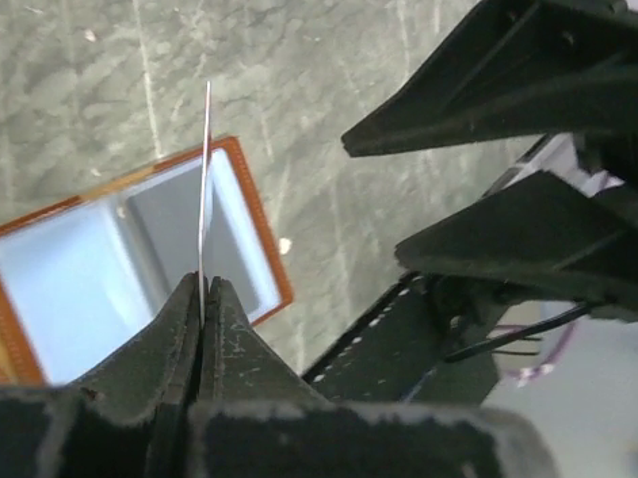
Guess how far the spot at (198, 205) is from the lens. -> 30.1 centimetres
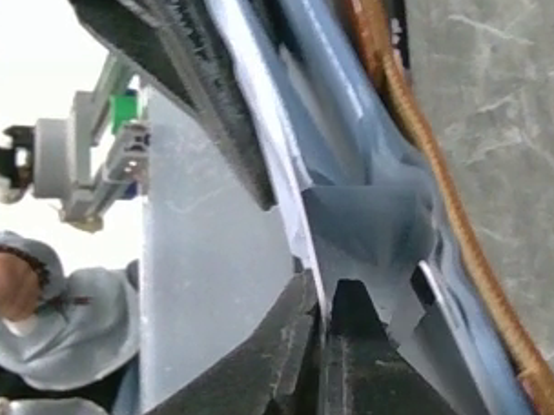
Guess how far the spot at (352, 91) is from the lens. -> 12.7 centimetres
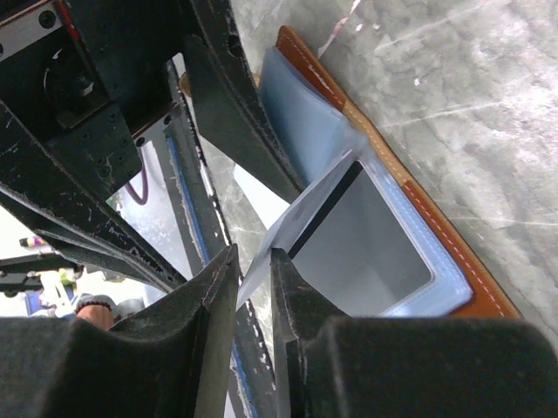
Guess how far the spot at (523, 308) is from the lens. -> 11.6 centimetres
